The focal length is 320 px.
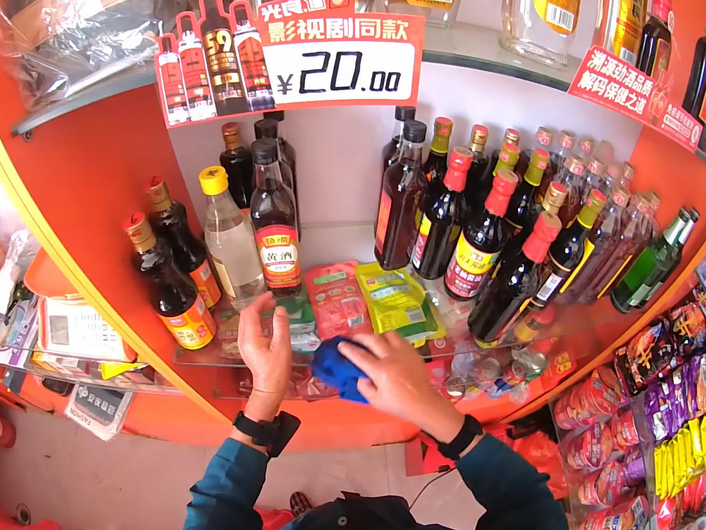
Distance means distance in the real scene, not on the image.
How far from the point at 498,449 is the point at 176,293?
43.9cm

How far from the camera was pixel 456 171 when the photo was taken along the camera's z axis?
1.352 feet

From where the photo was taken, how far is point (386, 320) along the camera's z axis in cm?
64.9

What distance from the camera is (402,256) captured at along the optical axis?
0.57 meters

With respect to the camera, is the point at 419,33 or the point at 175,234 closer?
the point at 419,33

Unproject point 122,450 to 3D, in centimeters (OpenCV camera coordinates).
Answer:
(-104.2, 87.8, 101.4)

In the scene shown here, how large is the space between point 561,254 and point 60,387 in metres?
1.37

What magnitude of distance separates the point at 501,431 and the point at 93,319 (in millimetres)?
1356

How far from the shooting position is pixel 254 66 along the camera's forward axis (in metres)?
0.14

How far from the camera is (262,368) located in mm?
384

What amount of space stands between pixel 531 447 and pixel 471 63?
130.9 cm

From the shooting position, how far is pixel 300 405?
4.634 ft

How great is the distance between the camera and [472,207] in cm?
49.4

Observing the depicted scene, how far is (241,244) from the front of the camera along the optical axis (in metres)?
0.41

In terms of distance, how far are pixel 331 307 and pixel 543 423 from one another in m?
1.06

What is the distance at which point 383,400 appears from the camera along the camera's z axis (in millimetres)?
369

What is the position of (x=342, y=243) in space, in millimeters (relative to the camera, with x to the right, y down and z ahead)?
(-22, -46, 705)

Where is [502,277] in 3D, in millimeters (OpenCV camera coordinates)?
(203, 16, 399)

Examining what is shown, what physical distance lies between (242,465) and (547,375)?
0.89 m
